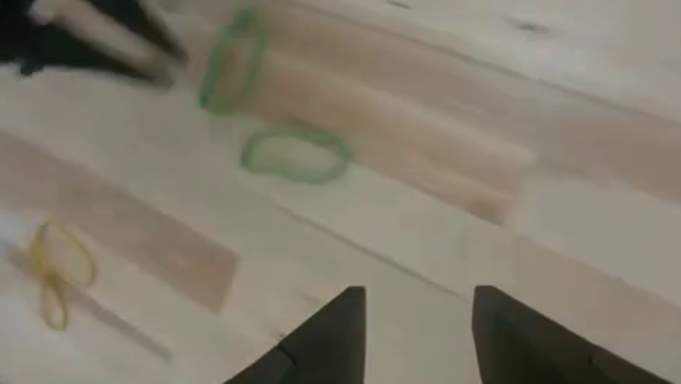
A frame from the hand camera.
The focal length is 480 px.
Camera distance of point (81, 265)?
0.384 m
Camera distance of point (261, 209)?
0.317 m
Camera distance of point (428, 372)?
0.268 m
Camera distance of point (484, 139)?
0.259 m
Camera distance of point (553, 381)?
0.064 m
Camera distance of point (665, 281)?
0.220 m
